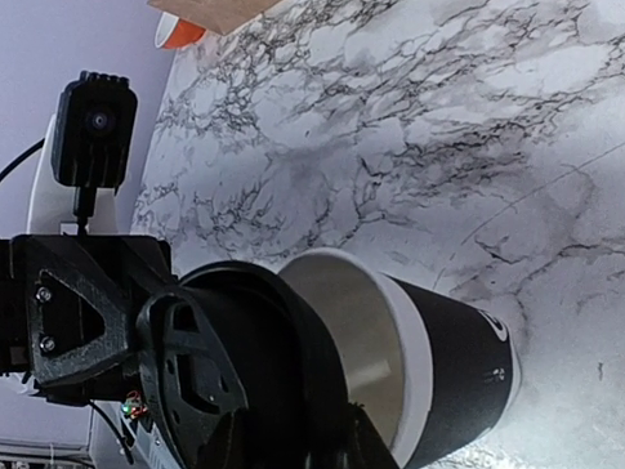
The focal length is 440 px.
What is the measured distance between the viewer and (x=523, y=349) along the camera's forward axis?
193mm

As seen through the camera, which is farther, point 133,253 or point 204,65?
point 204,65

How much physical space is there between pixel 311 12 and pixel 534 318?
0.347m

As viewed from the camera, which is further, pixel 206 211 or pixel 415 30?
pixel 206 211

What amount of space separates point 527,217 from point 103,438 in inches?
28.77

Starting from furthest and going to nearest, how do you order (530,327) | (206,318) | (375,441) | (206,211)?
(206,211) → (530,327) → (206,318) → (375,441)

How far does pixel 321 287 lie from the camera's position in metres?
0.162

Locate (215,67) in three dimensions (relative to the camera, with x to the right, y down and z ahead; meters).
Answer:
(-0.128, -0.221, 0.553)

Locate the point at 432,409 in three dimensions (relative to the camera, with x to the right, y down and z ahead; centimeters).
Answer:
(3.7, 5.3, 12.6)

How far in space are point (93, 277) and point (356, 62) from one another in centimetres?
26.5

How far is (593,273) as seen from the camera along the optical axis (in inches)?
6.84

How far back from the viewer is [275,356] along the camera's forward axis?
0.103 m

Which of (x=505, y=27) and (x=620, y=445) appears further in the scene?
(x=505, y=27)

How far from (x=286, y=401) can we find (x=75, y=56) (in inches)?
30.58

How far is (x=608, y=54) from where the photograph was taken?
0.580ft

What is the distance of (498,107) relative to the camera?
0.746ft

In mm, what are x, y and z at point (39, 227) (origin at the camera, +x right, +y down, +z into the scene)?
(-137, -2, 196)

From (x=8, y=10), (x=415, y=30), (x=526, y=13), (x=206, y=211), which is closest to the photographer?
(x=526, y=13)

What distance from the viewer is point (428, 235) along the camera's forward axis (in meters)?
0.252

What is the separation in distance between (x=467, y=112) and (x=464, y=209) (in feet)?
0.190

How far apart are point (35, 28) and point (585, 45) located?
79.2 cm

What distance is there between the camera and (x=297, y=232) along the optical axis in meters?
0.348

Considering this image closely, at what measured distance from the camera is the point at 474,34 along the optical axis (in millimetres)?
246
